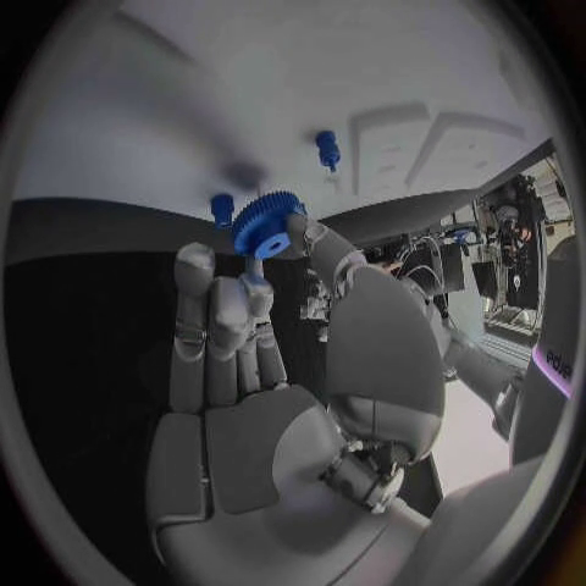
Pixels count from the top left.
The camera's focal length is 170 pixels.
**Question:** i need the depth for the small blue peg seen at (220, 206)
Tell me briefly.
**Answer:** 13.1 cm from the camera.

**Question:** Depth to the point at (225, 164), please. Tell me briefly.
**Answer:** Roughly 9.9 cm.

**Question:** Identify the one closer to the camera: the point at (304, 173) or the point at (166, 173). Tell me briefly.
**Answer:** The point at (166, 173) is the nearer one.

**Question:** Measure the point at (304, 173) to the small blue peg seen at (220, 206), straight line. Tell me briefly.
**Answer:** Close to 7.9 cm.

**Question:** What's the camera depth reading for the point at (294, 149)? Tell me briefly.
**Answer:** I'd say 10.2 cm.

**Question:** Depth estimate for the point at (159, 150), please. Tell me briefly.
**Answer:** Around 6.5 cm.

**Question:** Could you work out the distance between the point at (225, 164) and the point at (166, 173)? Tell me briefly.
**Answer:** My estimate is 4.3 cm.

